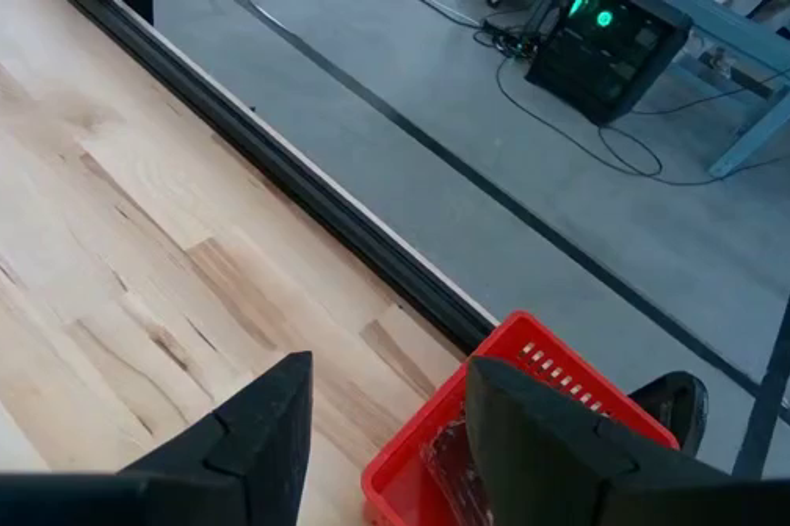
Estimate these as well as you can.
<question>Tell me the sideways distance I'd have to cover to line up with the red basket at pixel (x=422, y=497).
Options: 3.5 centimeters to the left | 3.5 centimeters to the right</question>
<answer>3.5 centimeters to the right</answer>
